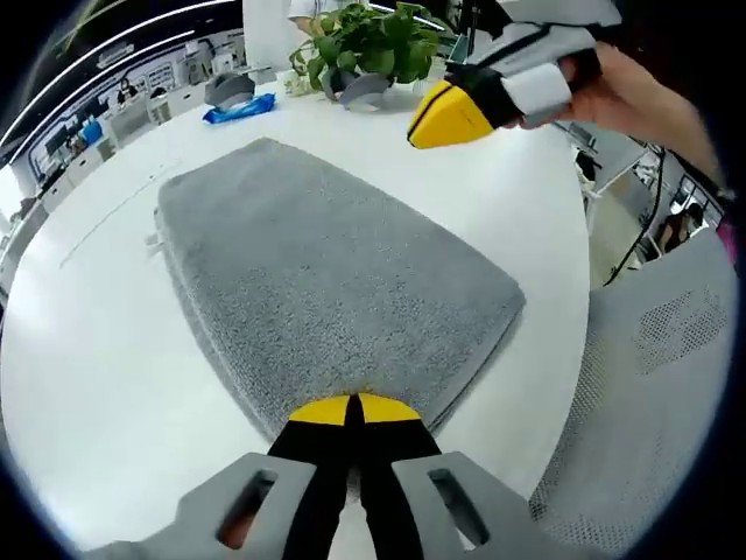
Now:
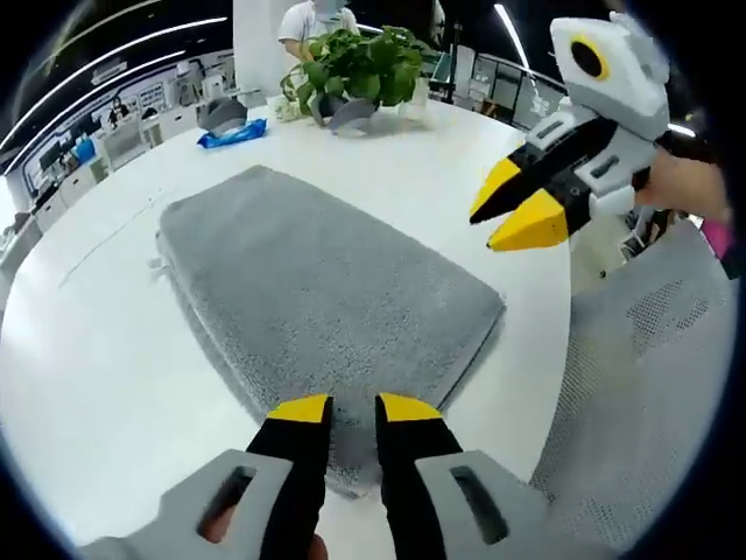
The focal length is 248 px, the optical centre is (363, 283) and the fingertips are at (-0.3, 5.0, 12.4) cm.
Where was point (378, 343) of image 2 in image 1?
[383, 334]
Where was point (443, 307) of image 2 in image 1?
[458, 295]
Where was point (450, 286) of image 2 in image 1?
[466, 271]
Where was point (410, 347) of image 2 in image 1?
[418, 340]
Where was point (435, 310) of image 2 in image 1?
[448, 299]
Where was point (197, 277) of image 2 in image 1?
[189, 253]
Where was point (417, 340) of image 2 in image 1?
[427, 332]
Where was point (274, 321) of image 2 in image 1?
[269, 302]
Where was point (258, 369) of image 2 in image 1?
[246, 359]
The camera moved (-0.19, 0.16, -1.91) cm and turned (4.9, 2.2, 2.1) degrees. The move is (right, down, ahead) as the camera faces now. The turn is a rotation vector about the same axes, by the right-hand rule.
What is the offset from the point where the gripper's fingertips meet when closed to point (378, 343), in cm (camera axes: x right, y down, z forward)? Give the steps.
Match in image 1: (383, 334)
Lens distortion: too large to triangulate
Depth by eye ≈ 15.1 cm
Right of the camera = (x − centre x) × depth / focal length = (378 − 363) × 15.1 / 248 = 0.9 cm
Down from the camera = (y − centre y) × depth / focal length = (343 − 283) × 15.1 / 248 = 3.7 cm
Offset = (right, down, depth) − fingertips = (0.9, 3.7, 15.1) − (-0.3, 5.0, 12.4) = (1.2, -1.3, 2.7) cm
Between the fingers? no
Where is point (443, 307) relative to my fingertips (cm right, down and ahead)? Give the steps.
Match in image 1: (458, 295)
Lens distortion: small
With the camera's turn undone = (458, 295) rotated by (-4.9, -2.2, -2.1) degrees = (449, 313)
Shift in x = 449 − 443 = 6 px, too small to triangulate
Depth by eye ≈ 17.1 cm
Right of the camera ≈ 5.7 cm
Down from the camera ≈ 1.7 cm
Offset = (right, down, depth) − fingertips = (5.7, 1.7, 17.1) − (-0.3, 5.0, 12.4) = (6.0, -3.3, 4.7) cm
Between the fingers? no
